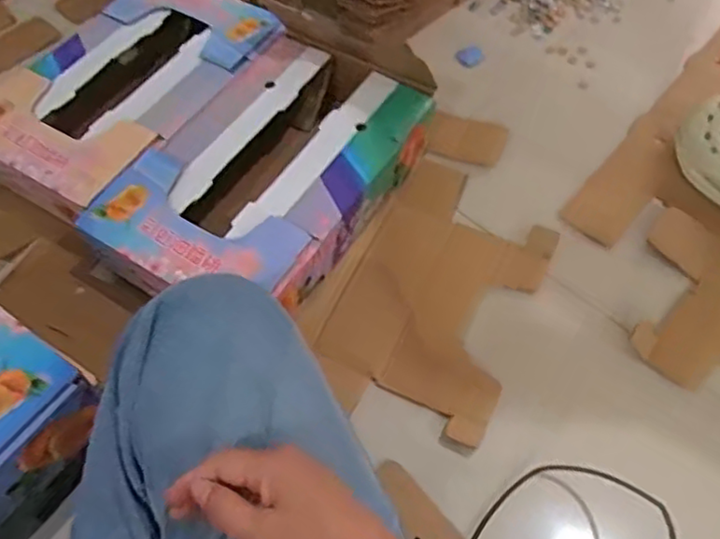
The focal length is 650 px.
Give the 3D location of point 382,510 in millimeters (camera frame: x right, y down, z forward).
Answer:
(16, 168, 456)

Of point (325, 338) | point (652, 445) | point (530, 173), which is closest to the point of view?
point (652, 445)

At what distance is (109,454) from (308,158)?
0.431 meters

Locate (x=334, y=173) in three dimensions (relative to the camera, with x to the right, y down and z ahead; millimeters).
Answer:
(-30, -115, 781)

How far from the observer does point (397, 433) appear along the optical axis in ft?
2.324

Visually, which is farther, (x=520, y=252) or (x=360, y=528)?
(x=520, y=252)

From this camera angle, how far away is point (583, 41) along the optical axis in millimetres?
1031

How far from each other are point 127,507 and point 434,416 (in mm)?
351

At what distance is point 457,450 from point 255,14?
0.699 metres

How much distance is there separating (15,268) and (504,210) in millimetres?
631

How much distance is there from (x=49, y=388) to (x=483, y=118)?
2.199ft

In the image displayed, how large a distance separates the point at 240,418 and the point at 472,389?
0.357 metres

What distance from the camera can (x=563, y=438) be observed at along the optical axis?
2.229ft

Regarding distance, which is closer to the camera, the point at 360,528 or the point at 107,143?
the point at 360,528

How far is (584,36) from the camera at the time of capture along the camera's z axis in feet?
3.401

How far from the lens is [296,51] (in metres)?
0.910

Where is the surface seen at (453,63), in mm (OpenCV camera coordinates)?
(143, -316, 996)

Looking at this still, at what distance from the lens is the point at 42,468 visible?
0.554 meters

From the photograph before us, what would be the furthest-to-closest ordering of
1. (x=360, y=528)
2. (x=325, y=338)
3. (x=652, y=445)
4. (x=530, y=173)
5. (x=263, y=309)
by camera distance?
(x=530, y=173)
(x=325, y=338)
(x=652, y=445)
(x=263, y=309)
(x=360, y=528)

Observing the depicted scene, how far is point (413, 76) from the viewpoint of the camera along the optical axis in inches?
31.14

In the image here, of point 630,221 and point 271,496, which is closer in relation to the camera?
point 271,496

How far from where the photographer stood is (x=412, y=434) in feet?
2.325

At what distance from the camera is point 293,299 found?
734 millimetres
